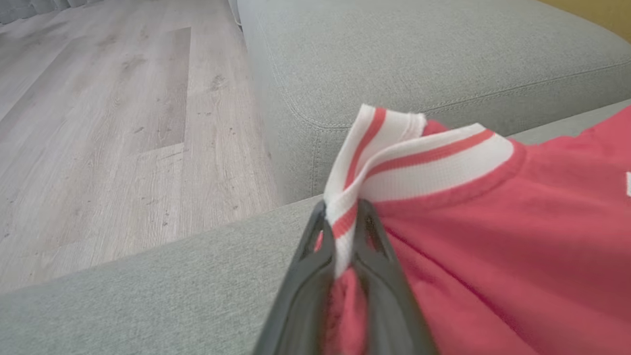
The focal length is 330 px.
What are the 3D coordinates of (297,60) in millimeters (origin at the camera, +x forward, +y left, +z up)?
(505, 26, 176)

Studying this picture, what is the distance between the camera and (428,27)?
0.492 m

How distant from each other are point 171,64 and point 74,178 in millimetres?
756

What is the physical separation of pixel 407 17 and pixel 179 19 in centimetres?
192.9

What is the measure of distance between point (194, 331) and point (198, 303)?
17 mm

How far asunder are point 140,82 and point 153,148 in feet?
1.783

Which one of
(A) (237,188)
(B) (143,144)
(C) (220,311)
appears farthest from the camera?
(B) (143,144)

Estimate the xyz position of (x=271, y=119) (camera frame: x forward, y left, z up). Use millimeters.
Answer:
(512, 65, 88)

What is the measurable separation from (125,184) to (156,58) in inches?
36.32

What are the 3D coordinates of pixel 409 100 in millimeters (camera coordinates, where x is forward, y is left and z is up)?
(394, -115, 94)

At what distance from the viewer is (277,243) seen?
21.8 cm

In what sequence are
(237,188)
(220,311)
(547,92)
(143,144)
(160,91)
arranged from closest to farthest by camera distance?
(220,311), (547,92), (237,188), (143,144), (160,91)

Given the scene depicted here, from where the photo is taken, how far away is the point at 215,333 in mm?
175

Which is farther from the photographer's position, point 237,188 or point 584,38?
point 237,188

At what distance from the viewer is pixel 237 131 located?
1.033 m

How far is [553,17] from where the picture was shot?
20.05 inches

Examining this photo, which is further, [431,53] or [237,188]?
[237,188]

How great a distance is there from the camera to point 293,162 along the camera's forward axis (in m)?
0.436

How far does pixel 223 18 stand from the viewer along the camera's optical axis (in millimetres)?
1978

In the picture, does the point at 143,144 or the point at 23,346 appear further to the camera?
the point at 143,144

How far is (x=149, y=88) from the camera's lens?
52.94 inches

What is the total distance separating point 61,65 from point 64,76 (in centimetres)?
18.2

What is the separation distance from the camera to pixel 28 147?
3.704 ft
